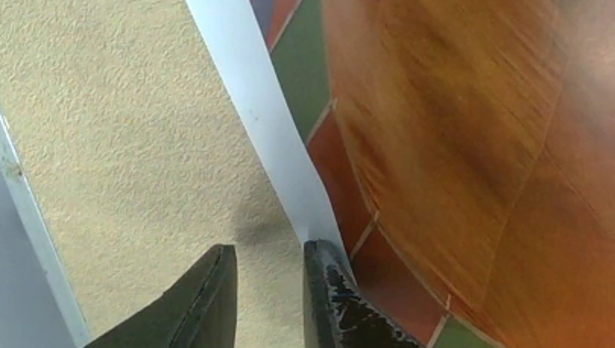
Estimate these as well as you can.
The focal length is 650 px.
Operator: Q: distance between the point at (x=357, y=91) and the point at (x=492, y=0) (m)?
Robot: about 0.030 m
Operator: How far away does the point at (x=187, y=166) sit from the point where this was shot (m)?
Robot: about 0.149 m
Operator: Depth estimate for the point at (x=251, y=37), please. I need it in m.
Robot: about 0.125 m
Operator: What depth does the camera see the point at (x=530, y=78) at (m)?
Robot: about 0.111 m
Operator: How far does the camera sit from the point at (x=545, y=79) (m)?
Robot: about 0.110 m
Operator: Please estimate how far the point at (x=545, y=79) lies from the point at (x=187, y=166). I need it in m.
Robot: about 0.079 m
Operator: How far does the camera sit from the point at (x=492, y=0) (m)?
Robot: about 0.106 m
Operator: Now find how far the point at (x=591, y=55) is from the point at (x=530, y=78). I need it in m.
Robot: about 0.010 m
